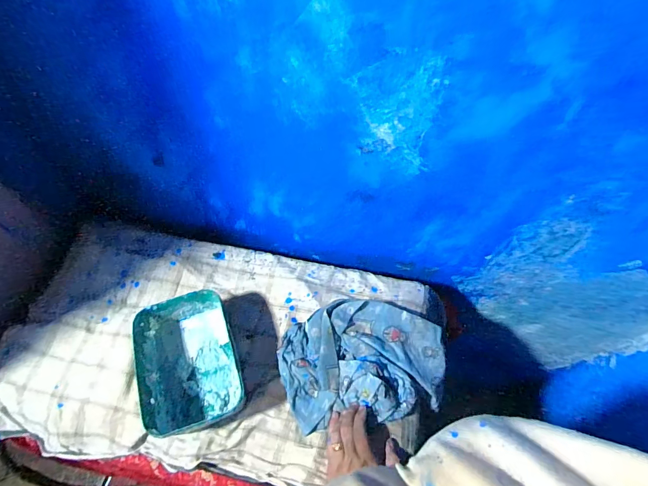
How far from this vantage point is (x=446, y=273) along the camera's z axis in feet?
2.543

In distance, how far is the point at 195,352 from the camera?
0.637 meters

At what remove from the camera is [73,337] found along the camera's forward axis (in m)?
0.641

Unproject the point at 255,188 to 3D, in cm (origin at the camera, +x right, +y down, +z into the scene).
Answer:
(-12.9, -10.3, 69.0)

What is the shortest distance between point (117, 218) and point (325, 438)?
0.550 metres

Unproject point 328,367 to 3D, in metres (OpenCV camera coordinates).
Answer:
(0.007, 0.198, 0.584)

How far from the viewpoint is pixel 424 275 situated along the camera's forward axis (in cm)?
79.1

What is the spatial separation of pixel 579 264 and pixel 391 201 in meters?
0.356

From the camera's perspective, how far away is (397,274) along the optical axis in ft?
2.625

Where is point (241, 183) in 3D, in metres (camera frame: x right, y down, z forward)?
(-0.154, -0.112, 0.684)

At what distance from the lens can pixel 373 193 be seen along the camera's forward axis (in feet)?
2.074

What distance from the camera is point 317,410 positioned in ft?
1.917

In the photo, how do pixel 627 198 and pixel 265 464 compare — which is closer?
pixel 627 198

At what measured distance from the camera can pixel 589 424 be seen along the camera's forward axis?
951 millimetres

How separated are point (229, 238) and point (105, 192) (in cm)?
24.5

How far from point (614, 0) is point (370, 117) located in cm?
25.8

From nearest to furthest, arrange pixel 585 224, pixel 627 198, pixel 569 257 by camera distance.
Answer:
1. pixel 627 198
2. pixel 585 224
3. pixel 569 257

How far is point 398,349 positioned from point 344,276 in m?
0.172

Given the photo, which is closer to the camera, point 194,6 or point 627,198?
point 194,6

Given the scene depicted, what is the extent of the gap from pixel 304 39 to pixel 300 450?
22.44 inches

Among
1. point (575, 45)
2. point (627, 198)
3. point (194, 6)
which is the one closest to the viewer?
point (575, 45)

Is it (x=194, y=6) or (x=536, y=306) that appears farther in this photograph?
(x=536, y=306)

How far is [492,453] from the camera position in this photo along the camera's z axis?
0.911 feet
